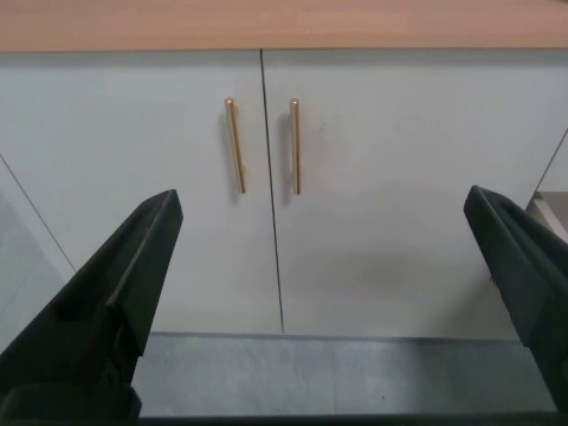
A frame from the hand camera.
Input: What's the depth to pixel (515, 123) (mm)? Reply in plain English.
Output: Looks like 491 millimetres.
Input: What's the camera's distance to pixel (454, 327) (mm)? Reply in plain English.
Output: 843 millimetres or so.
Input: What is the direct line distance between pixel (437, 382) and pixel (454, 327) (mm)? Reply in plain English.
Output: Roughly 161 millimetres.
Input: Could you estimate how far pixel (136, 52) is from the camera (mm)? Reply in plain English.
Output: I'd say 450 millimetres.
